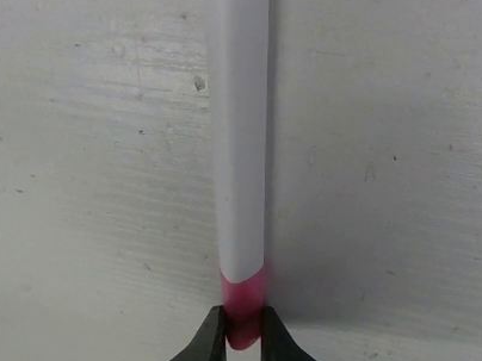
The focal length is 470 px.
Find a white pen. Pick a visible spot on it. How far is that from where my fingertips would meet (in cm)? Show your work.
Where the fingertips would meet: at (244, 303), depth ~ 14.9 cm
White pen: at (242, 132), depth ~ 10.9 cm
Ahead = object depth - fingertip depth = 10.9 - 14.9 = -4.0 cm
Right of the fingertips ~ 0.0 cm
Down from the fingertips ~ -4.4 cm
Total distance = sqrt(ahead**2 + right**2 + down**2) = sqrt((-4.0)**2 + 0.0**2 + (-4.4)**2) = 5.9 cm
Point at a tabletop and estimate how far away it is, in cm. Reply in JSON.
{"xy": [37, 132], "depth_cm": 12.6}
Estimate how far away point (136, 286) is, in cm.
15.6
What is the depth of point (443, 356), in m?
0.14
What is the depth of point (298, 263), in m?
0.13
